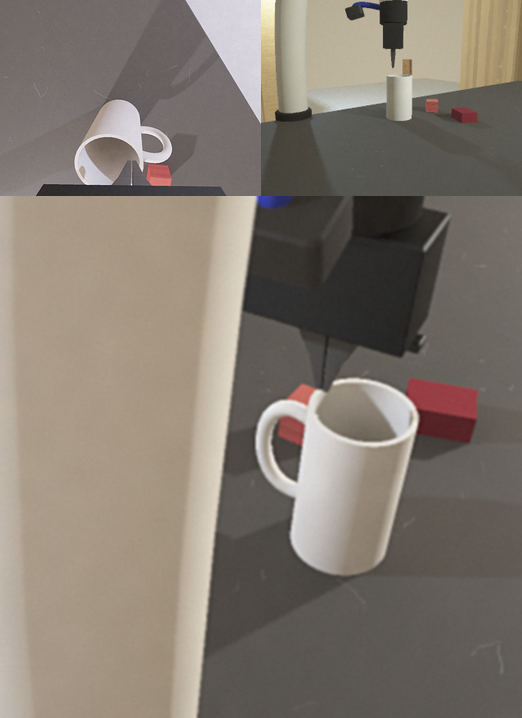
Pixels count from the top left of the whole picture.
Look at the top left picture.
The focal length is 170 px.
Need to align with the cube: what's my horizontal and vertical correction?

4.1cm to the right, then 9.6cm down

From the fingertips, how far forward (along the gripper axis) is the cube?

around 9.9cm

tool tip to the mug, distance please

around 10.1cm

